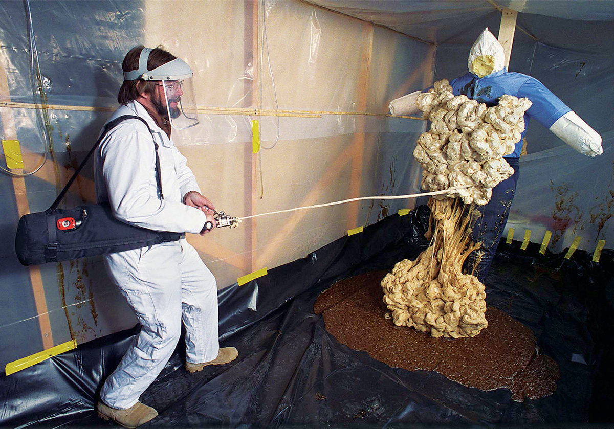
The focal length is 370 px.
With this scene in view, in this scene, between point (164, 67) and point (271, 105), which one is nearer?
point (164, 67)

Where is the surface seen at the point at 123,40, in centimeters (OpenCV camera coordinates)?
(-84, -80, 171)

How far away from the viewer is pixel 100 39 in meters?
1.64

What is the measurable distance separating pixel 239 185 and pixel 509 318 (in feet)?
6.44

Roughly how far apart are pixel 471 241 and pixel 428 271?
0.31 meters

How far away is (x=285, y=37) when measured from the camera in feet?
7.67

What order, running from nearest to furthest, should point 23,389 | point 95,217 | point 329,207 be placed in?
point 95,217 → point 23,389 → point 329,207

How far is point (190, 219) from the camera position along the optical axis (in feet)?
4.66

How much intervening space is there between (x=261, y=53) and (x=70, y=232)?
4.87 feet

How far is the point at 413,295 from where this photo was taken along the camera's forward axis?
2.27 metres

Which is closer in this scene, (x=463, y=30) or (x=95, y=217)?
(x=95, y=217)

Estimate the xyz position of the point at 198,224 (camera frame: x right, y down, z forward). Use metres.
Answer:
(-0.42, 0.04, 1.45)

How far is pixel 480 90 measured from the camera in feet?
6.46

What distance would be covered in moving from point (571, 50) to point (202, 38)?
2.99 m

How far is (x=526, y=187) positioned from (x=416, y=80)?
4.82ft

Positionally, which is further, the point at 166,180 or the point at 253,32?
the point at 253,32

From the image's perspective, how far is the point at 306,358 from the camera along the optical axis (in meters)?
1.99

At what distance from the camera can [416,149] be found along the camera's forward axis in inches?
82.5

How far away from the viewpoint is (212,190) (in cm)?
223

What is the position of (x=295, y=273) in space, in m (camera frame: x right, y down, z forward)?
(-0.08, 0.43, 2.75)

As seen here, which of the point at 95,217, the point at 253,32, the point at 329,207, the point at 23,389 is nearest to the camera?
the point at 95,217

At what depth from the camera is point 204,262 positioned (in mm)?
2320

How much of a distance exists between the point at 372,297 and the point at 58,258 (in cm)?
195
